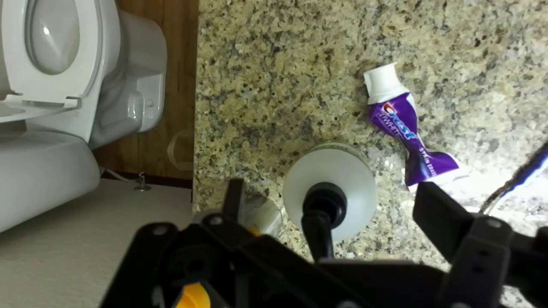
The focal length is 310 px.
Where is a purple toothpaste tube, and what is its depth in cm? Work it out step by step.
Position in the image: (400, 119)
Opposite edges: (373, 68), (433, 176)
Apparent size = √((433 - 373)² + (176 - 68)²) = 124 px
Actual size ≈ 11.2 cm
Distance = focal length × actual size / apparent size = 310 × 11.2 / 124 = 28.0 cm
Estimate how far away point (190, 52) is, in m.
1.252
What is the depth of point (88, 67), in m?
0.882
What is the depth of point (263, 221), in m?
0.298
